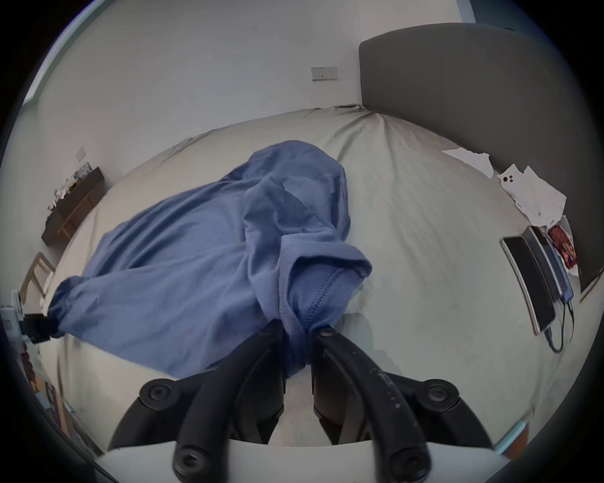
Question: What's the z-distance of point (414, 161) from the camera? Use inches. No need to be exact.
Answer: 13 inches

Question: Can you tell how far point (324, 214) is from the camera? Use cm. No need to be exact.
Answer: 22 centimetres

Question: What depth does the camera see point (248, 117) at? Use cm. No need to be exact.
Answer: 99 centimetres

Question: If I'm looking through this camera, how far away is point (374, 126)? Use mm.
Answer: 536 millimetres

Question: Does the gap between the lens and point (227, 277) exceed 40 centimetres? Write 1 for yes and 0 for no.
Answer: 0

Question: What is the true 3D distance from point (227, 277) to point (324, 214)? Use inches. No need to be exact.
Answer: 5 inches

